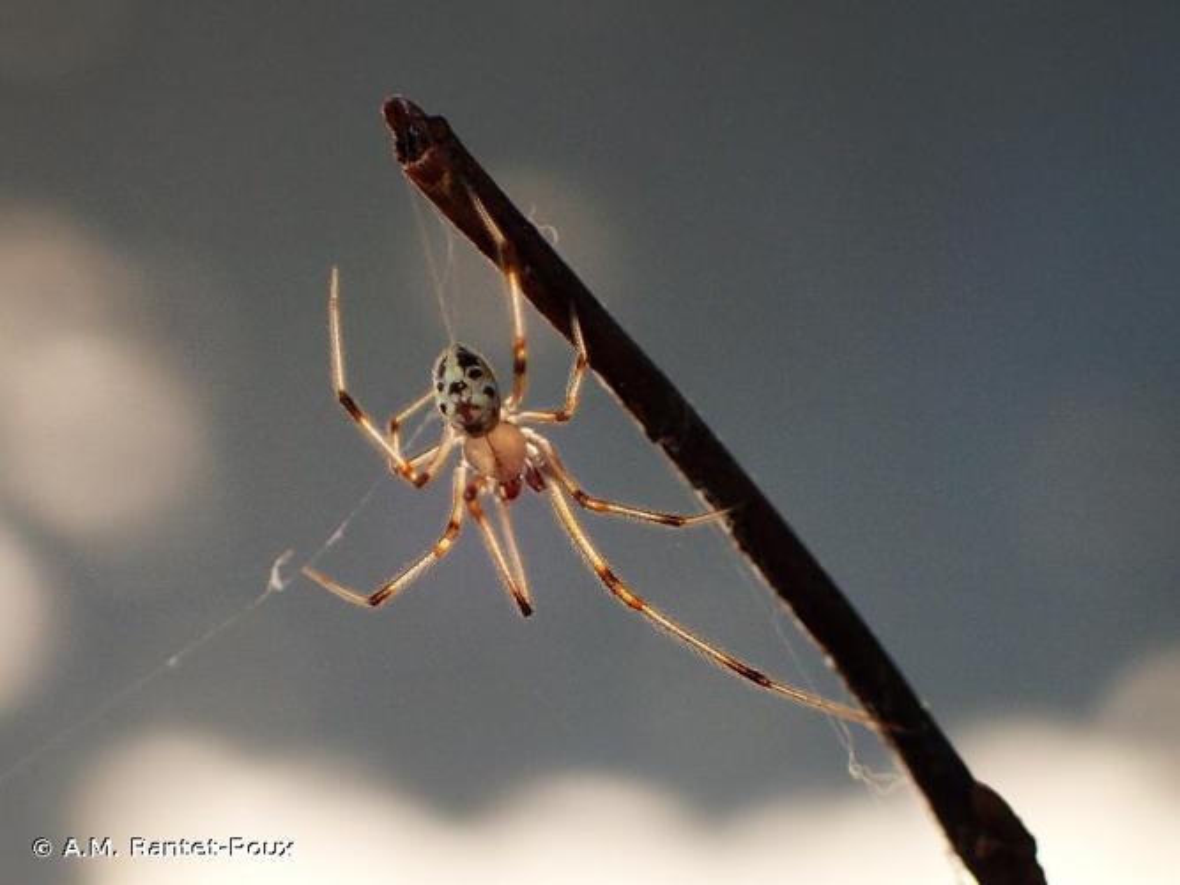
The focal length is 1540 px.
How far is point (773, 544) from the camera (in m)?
0.02
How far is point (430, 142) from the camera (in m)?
0.02
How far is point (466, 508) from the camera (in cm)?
3.0
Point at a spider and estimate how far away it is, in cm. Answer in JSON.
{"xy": [515, 471], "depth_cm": 3.0}
